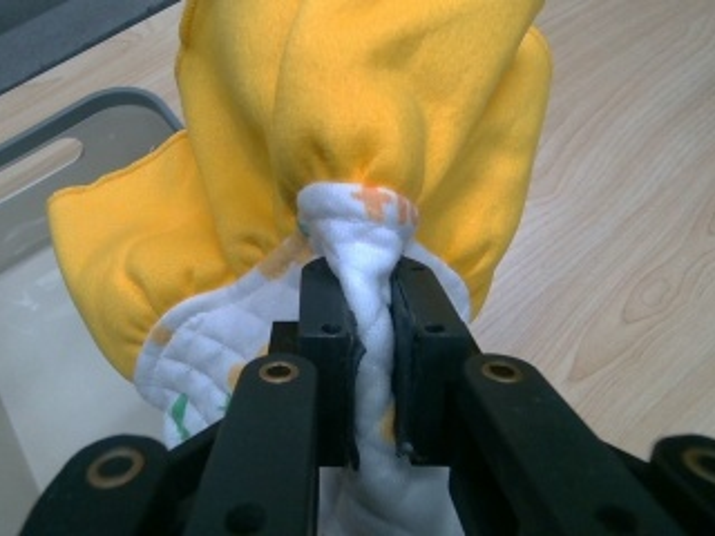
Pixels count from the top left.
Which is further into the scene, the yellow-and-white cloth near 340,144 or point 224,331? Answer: Point 224,331.
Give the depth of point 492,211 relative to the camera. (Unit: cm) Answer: ~11.4 centimeters.
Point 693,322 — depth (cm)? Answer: ~32.6 centimeters.
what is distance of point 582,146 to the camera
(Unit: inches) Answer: ~15.1 inches.
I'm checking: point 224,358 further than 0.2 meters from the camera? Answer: No.
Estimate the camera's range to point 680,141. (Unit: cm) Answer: ~38.9 centimeters.
